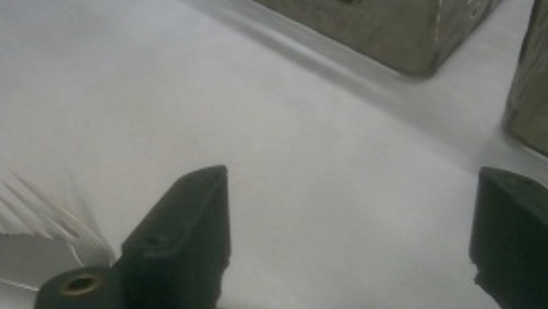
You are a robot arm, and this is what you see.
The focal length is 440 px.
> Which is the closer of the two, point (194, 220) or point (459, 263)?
point (194, 220)
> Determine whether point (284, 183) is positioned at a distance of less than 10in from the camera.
yes
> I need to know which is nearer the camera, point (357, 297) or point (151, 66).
point (357, 297)
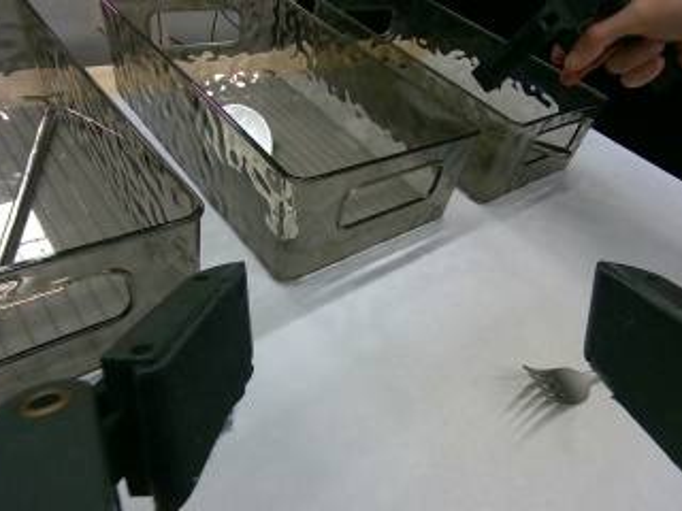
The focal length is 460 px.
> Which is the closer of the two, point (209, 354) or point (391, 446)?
point (209, 354)
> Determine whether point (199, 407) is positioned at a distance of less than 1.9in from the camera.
no
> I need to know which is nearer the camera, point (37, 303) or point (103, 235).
point (37, 303)
